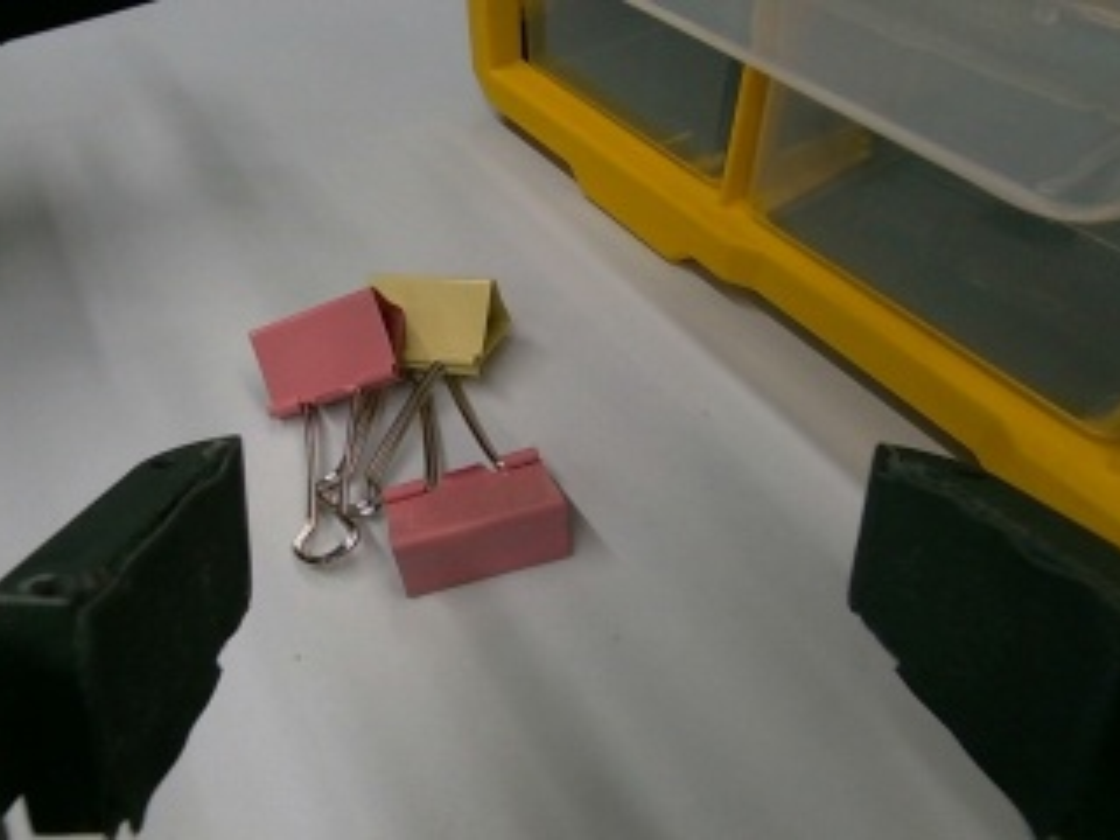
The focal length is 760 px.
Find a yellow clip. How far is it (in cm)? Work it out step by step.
Position in the image: (456, 323)
Opposite edges: (438, 357), (442, 277)
Span in the image = √((442 − 438)² + (357 − 277)²) = 80 px
Real span ≈ 2.4 cm
Depth = focal length × real span / span in the image = 760 × 2.4 / 80 = 22.8 cm
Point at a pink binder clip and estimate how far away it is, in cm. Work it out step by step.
Position in the image: (477, 519)
Opposite edges: (386, 499), (542, 458)
Span in the image = √((542 − 386)² + (499 − 458)²) = 161 px
Real span ≈ 4.0 cm
Depth = focal length × real span / span in the image = 760 × 4.0 / 161 = 18.9 cm
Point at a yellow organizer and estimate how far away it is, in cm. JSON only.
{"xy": [1030, 323], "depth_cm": 16.8}
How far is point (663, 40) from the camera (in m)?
0.23
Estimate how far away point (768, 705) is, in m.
0.16
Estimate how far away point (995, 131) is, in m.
0.14
